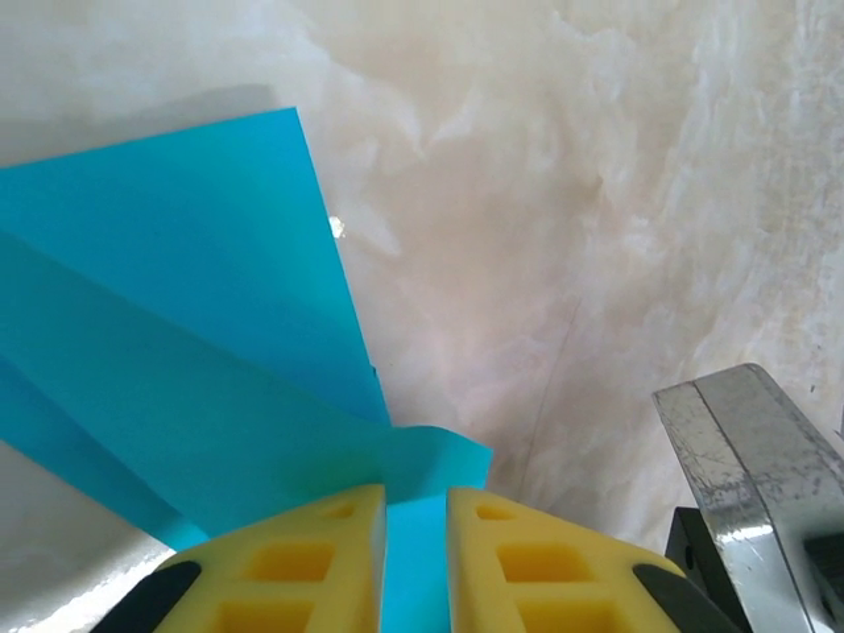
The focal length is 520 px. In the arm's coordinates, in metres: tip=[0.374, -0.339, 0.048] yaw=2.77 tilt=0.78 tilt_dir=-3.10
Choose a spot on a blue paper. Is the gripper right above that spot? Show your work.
Blue paper: pixel (201, 223)
Going straight down, the gripper lands at: (380, 488)
Offset right in the picture ≈ -0.025 m
Offset up in the picture ≈ 0.051 m
Picture right, in the arm's axes = (cos(yaw), sin(yaw)) = (cos(2.77), sin(2.77)) = (-0.932, 0.363)
Picture up, in the arm's axes = (-sin(yaw), cos(yaw)) = (-0.363, -0.932)
Move = offset right * picture right + offset up * picture up = -0.025 * (-0.932, 0.363) + 0.051 * (-0.363, -0.932) = (0.005, -0.057) m
Target = tip + move = (0.374, -0.339) + (0.005, -0.057) = (0.379, -0.396) m
Distance to move = sqrt(0.005^2 + (-0.057)^2) = 0.057 m
Lined up (within 0.02 m)? 0.057 >= 0.02, so no
